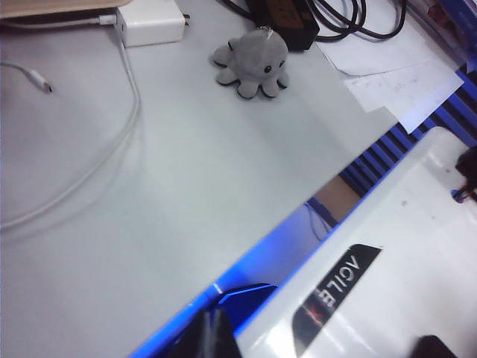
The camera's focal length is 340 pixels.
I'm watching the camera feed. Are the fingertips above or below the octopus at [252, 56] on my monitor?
Below
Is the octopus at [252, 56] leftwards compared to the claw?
Nope
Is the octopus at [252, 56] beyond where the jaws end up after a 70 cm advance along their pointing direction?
Nope
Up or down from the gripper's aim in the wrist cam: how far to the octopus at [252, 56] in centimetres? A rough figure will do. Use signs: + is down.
-2
